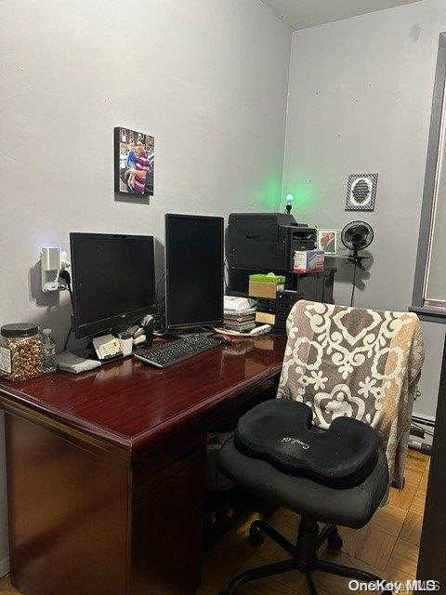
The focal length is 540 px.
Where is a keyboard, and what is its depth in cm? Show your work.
Position in the image: (177, 350)
Edges: (138, 359), (224, 339)
Span in the image = √((224 − 138)² + (359 − 339)²) = 88 px
True span ≈ 35.5 cm
Distance from the camera = focal length × true span / span in the image = 540 × 35.5 / 88 = 217.8 cm
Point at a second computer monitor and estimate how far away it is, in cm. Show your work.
Position in the image: (194, 271)
Edges: (193, 325), (194, 216)
Span in the image = √((194 − 193)² + (325 − 216)²) = 109 px
True span ≈ 50.5 cm
Distance from the camera = focal length × true span / span in the image = 540 × 50.5 / 109 = 250.2 cm
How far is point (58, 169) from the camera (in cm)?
202.6
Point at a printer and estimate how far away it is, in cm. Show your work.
Position in the image: (267, 241)
Edges: (229, 242), (315, 239)
Span in the image = √((315 − 229)² + (242 − 239)²) = 86 px
True span ≈ 45.1 cm
Distance from the camera = focal length × true span / span in the image = 540 × 45.1 / 86 = 283.2 cm
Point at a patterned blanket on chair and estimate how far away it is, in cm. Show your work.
Position in the image: (355, 369)
Edges: (295, 304), (409, 432)
Span in the image = √((409 − 295)² + (432 − 304)²) = 171 px
True span ≈ 63.2 cm
Distance from the camera = focal length × true span / span in the image = 540 × 63.2 / 171 = 199.6 cm
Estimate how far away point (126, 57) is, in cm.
222.1
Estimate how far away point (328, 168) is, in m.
3.29
